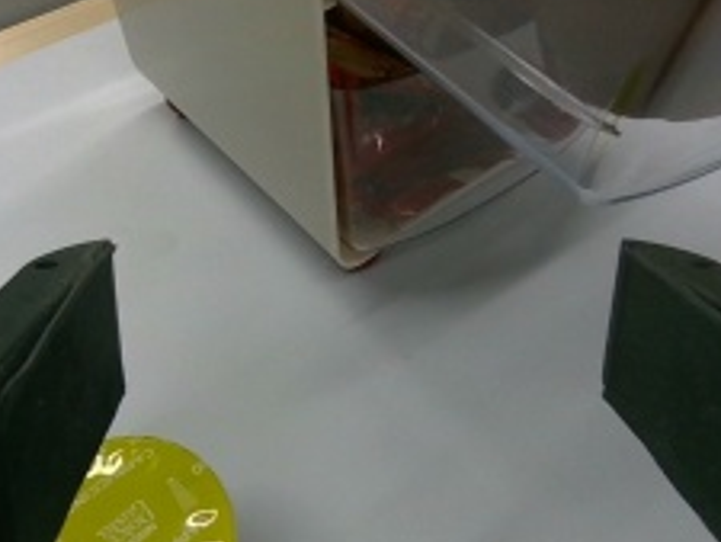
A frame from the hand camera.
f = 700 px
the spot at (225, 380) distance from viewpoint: 8 inches
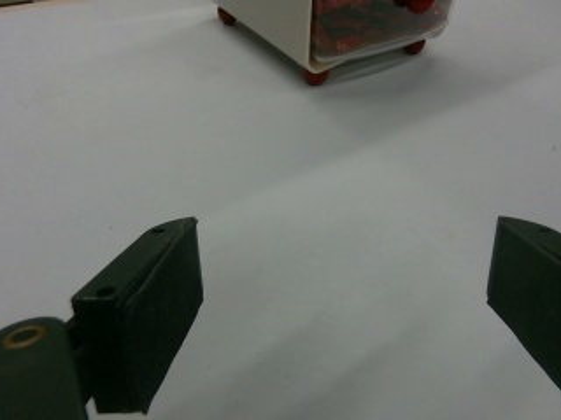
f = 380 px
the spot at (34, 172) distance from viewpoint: 8 inches
